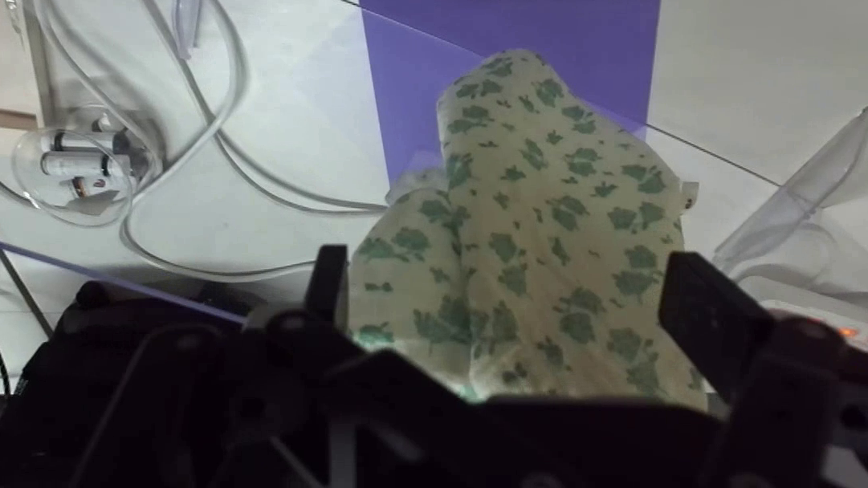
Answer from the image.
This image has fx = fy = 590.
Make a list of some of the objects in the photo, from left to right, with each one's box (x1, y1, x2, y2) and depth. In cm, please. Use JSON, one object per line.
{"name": "clear plastic bowl", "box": [11, 128, 145, 227], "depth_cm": 59.8}
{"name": "white battery", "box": [40, 150, 131, 179], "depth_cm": 59.1}
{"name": "white battery", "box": [41, 131, 130, 154], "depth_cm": 60.6}
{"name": "white battery", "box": [71, 177, 120, 198], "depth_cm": 61.2}
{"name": "white battery", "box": [91, 113, 124, 132], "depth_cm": 61.8}
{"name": "white cable", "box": [727, 223, 836, 291], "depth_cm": 63.7}

